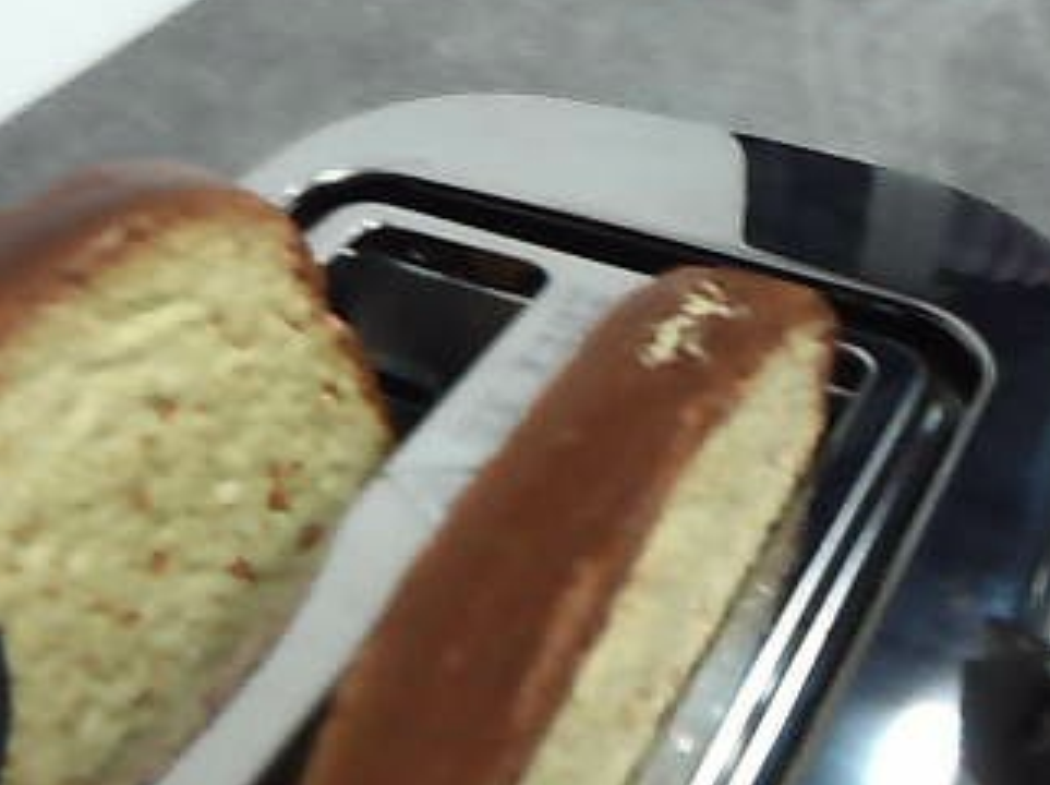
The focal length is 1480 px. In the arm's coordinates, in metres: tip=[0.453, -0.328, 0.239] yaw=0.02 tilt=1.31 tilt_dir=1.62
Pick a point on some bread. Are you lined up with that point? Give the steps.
Bread: at (551, 636)
Where the gripper would land, going straight down: (490, 674)
Gap right in the picture ≈ 0.006 m
Gap up in the picture ≈ 0.002 m
Picture right, in the arm's axes = (cos(yaw), sin(yaw)) = (cos(0.02), sin(0.02)) = (1.000, 0.020)
Picture up, in the arm's axes = (-sin(yaw), cos(yaw)) = (-0.020, 1.000)
Move = gap right · picture right + gap up · picture up = 0.006 · (1.000, 0.020) + 0.002 · (-0.020, 1.000) = (0.006, 0.002) m
Goal = tip + move = (0.453, -0.328) + (0.006, 0.002) = (0.459, -0.326) m
Distance to move = √(0.006² + 0.002²) = 0.006 m
Lined up (within 0.02 m)? 0.006 < 0.02, so yes
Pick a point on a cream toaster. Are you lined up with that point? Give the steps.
Cream toaster: at (960, 574)
Where the gripper would land, going straight down: (490, 674)
Gap right in the picture ≈ 0.055 m
Gap up in the picture ≈ 0.042 m
Picture right, in the arm's axes = (cos(yaw), sin(yaw)) = (cos(0.02), sin(0.02)) = (1.000, 0.020)
Picture up, in the arm's axes = (-sin(yaw), cos(yaw)) = (-0.020, 1.000)
Move = gap right · picture right + gap up · picture up = 0.055 · (1.000, 0.020) + 0.042 · (-0.020, 1.000) = (0.054, 0.043) m
Goal = tip + move = (0.453, -0.328) + (0.054, 0.043) = (0.507, -0.285) m
Distance to move = √(0.054² + 0.043²) = 0.069 m
Lined up (within 0.02 m)? 0.069 ≥ 0.02, so no
